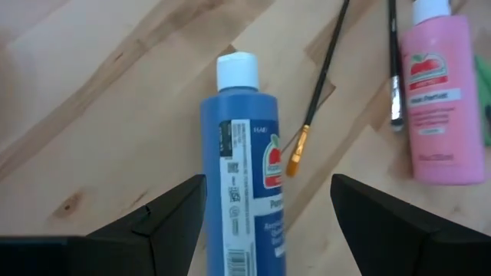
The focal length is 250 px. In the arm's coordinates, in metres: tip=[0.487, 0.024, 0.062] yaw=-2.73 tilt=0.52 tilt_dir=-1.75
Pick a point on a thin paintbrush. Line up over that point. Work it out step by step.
Thin paintbrush: at (292, 168)
Going straight down, the gripper lands at: (252, 179)
Error right in the picture ≈ 0.049 m
Error up in the picture ≈ 0.004 m
Picture right, in the arm's axes = (cos(yaw), sin(yaw)) = (cos(-2.73), sin(-2.73)) = (-0.916, -0.400)
Picture up, in the arm's axes = (-sin(yaw), cos(yaw)) = (0.400, -0.916)
Move = error right * picture right + error up * picture up = 0.049 * (-0.916, -0.400) + 0.004 * (0.400, -0.916) = (-0.043, -0.023) m
Goal = tip + move = (0.487, 0.024) + (-0.043, -0.023) = (0.444, 0.001) m
Length of the move = sqrt((-0.043)^2 + (-0.023)^2) = 0.049 m
Lined up already (within 0.02 m)? 0.049 >= 0.02, so no
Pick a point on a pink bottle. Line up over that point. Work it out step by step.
Pink bottle: at (442, 100)
Going straight down, the gripper lands at: (252, 179)
Error right in the picture ≈ 0.163 m
Error up in the picture ≈ 0.058 m
Picture right, in the arm's axes = (cos(yaw), sin(yaw)) = (cos(-2.73), sin(-2.73)) = (-0.916, -0.400)
Picture up, in the arm's axes = (-sin(yaw), cos(yaw)) = (0.400, -0.916)
Move = error right * picture right + error up * picture up = 0.163 * (-0.916, -0.400) + 0.058 * (0.400, -0.916) = (-0.126, -0.118) m
Goal = tip + move = (0.487, 0.024) + (-0.126, -0.118) = (0.361, -0.094) m
Length of the move = sqrt((-0.126)^2 + (-0.118)^2) = 0.173 m
Lined up already (within 0.02 m)? 0.173 >= 0.02, so no
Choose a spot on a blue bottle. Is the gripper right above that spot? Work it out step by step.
Blue bottle: at (239, 112)
Going straight down, the gripper lands at: (252, 179)
Error right in the picture ≈ -0.007 m
Error up in the picture ≈ 0.037 m
Picture right, in the arm's axes = (cos(yaw), sin(yaw)) = (cos(-2.73), sin(-2.73)) = (-0.916, -0.400)
Picture up, in the arm's axes = (-sin(yaw), cos(yaw)) = (0.400, -0.916)
Move = error right * picture right + error up * picture up = -0.007 * (-0.916, -0.400) + 0.037 * (0.400, -0.916) = (0.021, -0.031) m
Goal = tip + move = (0.487, 0.024) + (0.021, -0.031) = (0.508, -0.007) m
Length of the move = sqrt(0.021^2 + (-0.031)^2) = 0.037 m
Lined up (within 0.02 m)? 0.037 >= 0.02, so no
